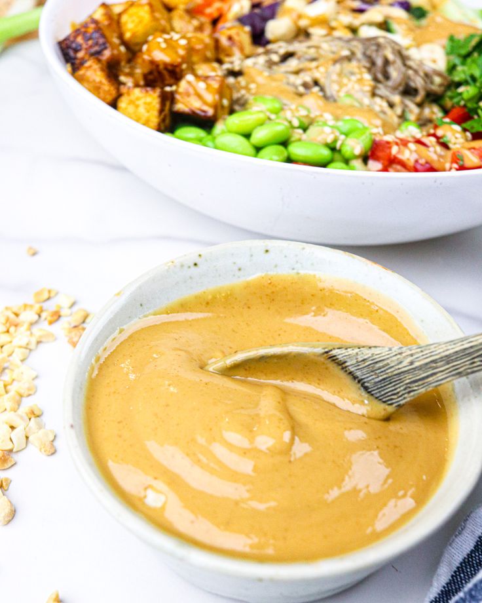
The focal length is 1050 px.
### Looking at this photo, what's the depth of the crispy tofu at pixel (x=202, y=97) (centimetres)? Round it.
Approximately 39 centimetres.

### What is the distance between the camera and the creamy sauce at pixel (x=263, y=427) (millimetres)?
About 273 millimetres from the camera.

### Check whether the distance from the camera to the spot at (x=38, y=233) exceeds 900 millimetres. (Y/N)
N

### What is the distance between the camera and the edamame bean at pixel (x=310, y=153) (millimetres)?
It's 364 millimetres away.

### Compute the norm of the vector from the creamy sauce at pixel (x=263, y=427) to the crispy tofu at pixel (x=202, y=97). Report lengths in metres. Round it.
The distance is about 0.16 metres.

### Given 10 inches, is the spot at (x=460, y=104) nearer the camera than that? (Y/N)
N

